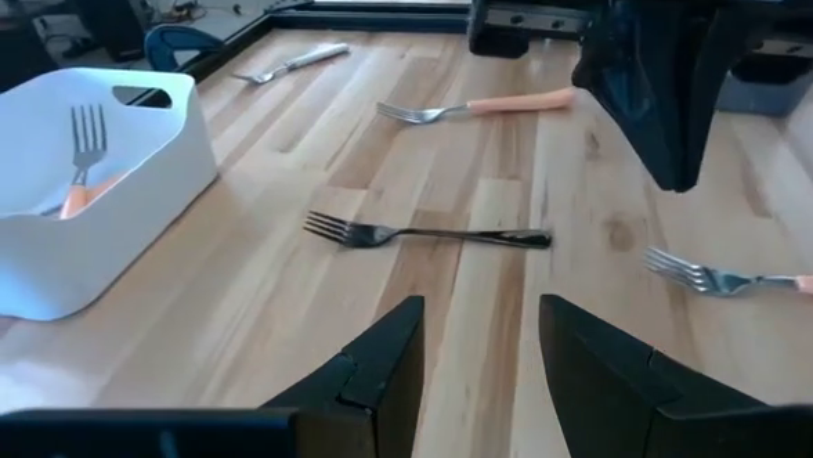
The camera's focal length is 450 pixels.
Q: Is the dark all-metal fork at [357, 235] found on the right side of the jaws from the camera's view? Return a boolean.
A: False
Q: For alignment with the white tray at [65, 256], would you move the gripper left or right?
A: left
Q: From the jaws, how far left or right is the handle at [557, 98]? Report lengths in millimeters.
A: right 103
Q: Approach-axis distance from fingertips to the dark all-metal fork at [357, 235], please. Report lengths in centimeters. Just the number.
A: 21.0
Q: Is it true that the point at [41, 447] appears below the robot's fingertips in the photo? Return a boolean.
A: True
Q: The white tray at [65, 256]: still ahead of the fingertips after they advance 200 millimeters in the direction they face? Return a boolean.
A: False
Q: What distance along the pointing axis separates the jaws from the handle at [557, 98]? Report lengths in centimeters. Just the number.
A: 38.4
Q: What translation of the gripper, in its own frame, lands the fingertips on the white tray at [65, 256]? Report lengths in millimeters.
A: left 237, down 45, forward 148
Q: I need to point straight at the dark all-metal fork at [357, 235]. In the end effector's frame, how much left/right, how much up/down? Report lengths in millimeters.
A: left 75, down 53
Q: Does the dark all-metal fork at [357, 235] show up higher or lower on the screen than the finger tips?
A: Higher
